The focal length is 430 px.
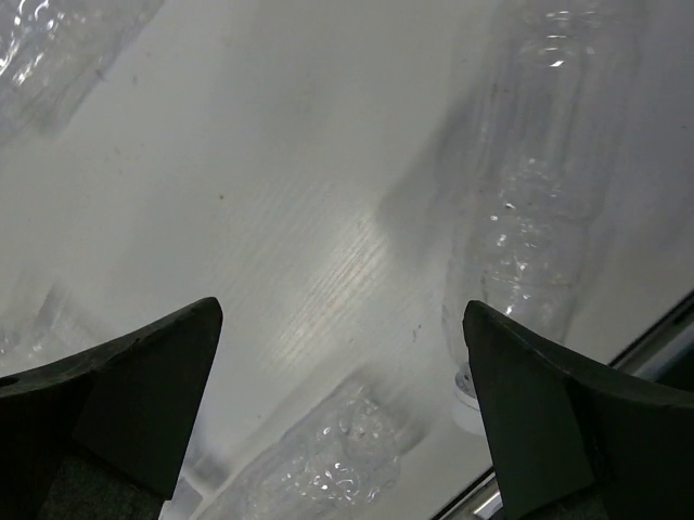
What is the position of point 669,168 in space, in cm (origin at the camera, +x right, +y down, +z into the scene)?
(15.6, -4.4, 21.0)

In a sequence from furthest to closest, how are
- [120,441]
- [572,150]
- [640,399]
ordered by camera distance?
[572,150] → [120,441] → [640,399]

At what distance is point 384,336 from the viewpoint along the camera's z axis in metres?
0.273

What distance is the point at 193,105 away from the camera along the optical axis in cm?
27.5

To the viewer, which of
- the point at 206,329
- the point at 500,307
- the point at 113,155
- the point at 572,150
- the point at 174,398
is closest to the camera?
the point at 174,398

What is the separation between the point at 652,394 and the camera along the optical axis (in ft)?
0.227

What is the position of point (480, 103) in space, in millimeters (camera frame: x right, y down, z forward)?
(67, -83, 229)

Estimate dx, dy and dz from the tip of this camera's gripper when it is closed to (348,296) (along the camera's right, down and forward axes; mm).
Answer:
(1, 6, 125)

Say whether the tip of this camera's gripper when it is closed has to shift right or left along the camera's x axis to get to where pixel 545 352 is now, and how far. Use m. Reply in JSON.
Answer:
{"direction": "right", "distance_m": 0.049}

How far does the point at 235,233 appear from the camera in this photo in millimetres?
286

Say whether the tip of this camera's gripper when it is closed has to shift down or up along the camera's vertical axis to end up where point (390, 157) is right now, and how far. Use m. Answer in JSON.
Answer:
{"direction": "up", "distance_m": 0.077}

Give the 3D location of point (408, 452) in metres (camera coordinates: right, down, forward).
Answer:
(0.035, 0.132, 0.285)

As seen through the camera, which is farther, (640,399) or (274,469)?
(274,469)

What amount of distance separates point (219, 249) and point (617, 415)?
26.8 centimetres

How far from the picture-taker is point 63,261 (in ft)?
1.094

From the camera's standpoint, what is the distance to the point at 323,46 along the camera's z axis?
24.4 cm

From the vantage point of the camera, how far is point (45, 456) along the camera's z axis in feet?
0.225

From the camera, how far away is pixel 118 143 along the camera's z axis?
296 mm

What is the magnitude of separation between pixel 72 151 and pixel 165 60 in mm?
104

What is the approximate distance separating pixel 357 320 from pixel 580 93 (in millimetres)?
179

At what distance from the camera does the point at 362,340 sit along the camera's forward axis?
0.911ft

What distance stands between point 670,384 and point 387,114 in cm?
21.5

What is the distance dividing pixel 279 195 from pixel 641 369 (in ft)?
0.765

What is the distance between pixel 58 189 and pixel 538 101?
338mm

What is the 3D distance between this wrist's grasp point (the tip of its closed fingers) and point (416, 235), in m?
0.117

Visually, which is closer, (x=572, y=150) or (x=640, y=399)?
(x=640, y=399)

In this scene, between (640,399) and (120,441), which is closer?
(640,399)
